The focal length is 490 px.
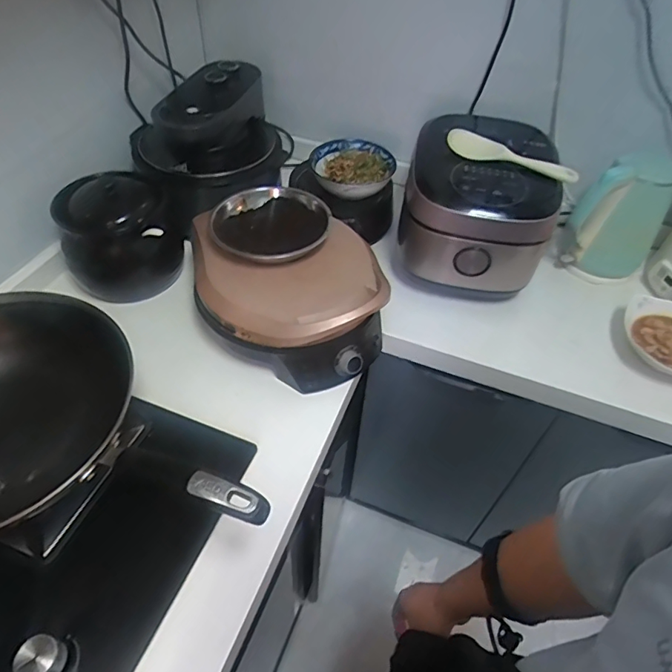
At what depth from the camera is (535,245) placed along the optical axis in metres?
0.77

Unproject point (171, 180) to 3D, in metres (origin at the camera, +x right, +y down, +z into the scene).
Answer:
(-0.291, -0.275, 0.865)

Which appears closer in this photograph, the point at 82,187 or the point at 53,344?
the point at 53,344

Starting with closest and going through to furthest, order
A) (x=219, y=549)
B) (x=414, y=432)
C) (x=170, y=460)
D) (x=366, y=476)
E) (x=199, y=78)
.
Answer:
(x=219, y=549), (x=170, y=460), (x=199, y=78), (x=414, y=432), (x=366, y=476)

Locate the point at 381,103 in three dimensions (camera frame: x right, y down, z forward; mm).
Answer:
(110, -563, 1182)

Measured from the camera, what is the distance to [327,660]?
1175 millimetres

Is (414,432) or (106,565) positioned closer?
(106,565)

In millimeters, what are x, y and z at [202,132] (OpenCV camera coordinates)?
(-235, -358, 859)

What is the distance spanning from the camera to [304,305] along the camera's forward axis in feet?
2.35

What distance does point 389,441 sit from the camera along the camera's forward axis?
1226mm

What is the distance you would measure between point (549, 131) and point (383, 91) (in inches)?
18.88

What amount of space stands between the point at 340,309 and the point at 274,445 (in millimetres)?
217

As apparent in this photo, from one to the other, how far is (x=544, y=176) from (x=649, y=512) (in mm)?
644

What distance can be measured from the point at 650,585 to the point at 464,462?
36.60 inches

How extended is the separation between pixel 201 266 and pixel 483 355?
0.57m

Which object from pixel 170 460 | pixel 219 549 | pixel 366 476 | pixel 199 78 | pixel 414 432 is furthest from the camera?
pixel 366 476

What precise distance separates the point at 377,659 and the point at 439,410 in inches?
26.35

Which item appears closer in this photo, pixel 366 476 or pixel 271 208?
pixel 271 208

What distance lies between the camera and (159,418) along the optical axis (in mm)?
698

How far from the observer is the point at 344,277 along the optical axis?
75.0 cm

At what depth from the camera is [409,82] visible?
1.10 m

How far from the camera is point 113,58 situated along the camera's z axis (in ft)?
2.71

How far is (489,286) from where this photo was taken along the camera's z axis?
0.85m
